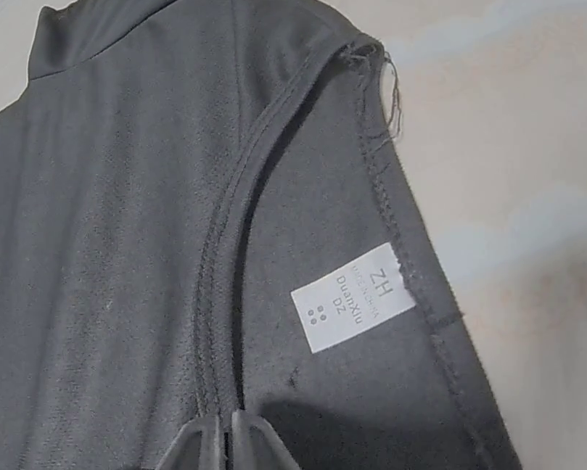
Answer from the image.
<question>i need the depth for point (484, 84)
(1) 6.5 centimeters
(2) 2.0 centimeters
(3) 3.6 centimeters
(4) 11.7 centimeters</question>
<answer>(4)</answer>
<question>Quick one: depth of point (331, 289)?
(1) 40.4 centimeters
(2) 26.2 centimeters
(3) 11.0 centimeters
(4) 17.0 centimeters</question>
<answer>(3)</answer>
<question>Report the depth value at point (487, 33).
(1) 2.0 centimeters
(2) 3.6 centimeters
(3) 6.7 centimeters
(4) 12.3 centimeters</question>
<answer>(4)</answer>
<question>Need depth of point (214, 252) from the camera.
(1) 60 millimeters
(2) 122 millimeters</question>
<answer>(2)</answer>
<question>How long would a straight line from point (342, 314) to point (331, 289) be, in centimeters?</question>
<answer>0.8 centimeters.</answer>
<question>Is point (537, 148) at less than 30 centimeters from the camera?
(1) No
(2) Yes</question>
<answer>(2)</answer>
